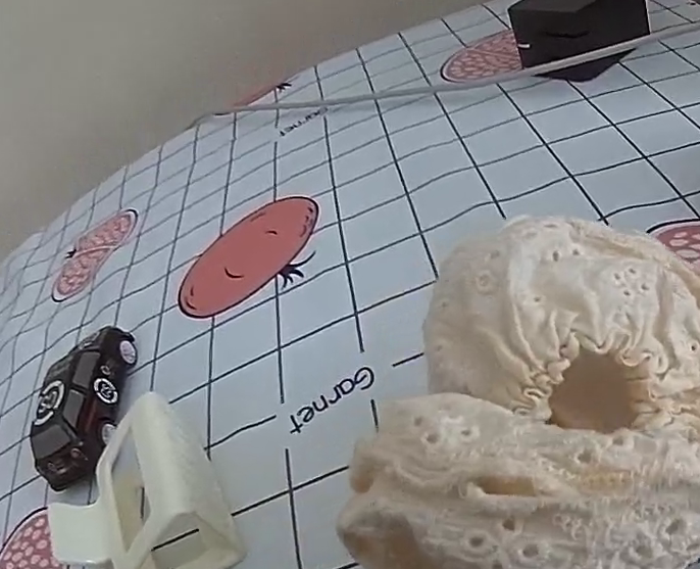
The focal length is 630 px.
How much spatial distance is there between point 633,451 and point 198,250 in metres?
0.249

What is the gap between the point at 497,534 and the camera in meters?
0.084

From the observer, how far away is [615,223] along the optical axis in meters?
0.194

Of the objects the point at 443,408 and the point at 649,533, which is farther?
the point at 443,408

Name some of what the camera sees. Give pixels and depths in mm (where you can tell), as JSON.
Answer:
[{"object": "cream clip", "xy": [156, 501], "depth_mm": 150}, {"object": "toy car", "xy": [85, 404], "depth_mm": 219}, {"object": "cream lace cloth", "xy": [585, 440]}]

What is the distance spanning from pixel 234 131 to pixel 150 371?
0.200 m

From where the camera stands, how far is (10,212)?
1.703ft

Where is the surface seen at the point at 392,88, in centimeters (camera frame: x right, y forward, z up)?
(1.8, 34.6, 11.2)

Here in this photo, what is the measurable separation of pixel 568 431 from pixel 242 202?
0.251m

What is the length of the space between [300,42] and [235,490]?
38.6 centimetres

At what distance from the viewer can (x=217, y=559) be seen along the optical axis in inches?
6.23

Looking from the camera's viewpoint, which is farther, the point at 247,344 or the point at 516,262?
the point at 247,344

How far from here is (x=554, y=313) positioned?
0.339ft

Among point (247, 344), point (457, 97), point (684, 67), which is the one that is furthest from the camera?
point (457, 97)

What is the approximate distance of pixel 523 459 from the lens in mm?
88

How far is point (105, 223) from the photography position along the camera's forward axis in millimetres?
396

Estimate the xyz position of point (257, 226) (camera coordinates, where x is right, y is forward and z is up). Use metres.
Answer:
(-0.043, 0.290, 0.028)

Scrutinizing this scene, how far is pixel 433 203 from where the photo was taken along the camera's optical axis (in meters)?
0.242
